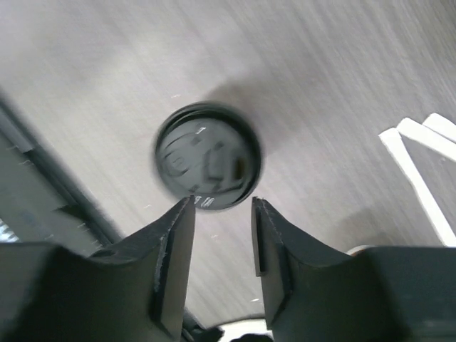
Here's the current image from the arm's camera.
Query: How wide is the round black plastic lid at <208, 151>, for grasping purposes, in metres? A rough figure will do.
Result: Something like 0.08 m.
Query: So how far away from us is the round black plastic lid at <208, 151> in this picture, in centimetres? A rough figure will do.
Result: Looks like 21 cm.
